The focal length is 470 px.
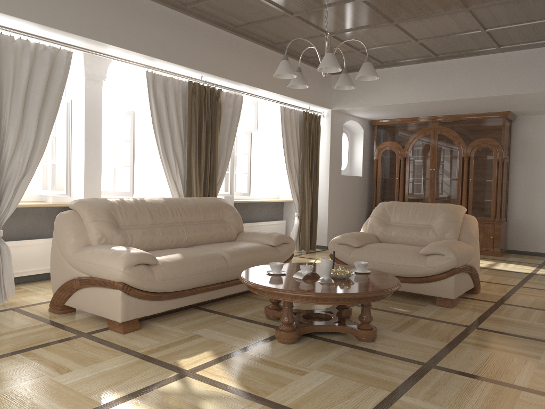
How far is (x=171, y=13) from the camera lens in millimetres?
4934

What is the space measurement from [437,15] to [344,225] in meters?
4.04

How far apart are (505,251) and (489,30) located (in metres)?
3.85

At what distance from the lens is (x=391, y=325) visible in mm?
3594

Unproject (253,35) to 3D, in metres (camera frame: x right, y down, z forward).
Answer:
(-0.24, -2.08, 5.84)

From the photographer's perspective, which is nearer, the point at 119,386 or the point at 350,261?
the point at 119,386

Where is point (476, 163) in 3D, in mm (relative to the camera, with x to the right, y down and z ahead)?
(3351, -668, 7749)

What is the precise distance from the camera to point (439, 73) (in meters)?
6.66

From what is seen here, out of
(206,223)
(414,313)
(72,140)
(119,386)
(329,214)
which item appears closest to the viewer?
(119,386)

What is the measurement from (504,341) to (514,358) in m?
0.34

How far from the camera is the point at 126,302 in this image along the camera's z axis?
3.24m

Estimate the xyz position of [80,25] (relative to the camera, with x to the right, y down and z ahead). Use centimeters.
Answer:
(-168, -156, 412)

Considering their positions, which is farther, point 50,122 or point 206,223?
point 206,223

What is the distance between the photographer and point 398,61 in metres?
6.89

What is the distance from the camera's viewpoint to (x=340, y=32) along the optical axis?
565cm

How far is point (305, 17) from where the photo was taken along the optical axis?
522 centimetres

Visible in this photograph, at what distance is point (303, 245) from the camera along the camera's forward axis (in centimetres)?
736

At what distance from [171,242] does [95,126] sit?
5.38 ft

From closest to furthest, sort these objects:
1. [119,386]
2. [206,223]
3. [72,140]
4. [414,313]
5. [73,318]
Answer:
1. [119,386]
2. [73,318]
3. [414,313]
4. [206,223]
5. [72,140]

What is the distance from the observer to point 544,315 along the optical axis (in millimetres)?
4026

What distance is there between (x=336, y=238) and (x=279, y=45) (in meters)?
2.85

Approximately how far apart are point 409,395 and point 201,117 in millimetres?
3977

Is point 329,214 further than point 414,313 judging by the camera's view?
Yes
